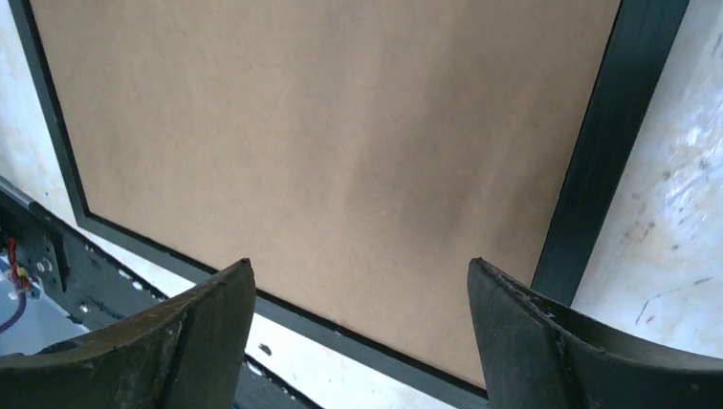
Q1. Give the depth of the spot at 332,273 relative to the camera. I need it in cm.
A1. 22.4 cm

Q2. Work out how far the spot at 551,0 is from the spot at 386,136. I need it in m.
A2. 0.077 m

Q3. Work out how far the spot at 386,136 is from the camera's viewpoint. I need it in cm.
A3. 17.6 cm

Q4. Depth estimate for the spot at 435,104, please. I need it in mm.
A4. 160 mm

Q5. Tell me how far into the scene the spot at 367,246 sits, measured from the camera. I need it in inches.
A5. 8.1 in

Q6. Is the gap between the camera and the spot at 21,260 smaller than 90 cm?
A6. yep

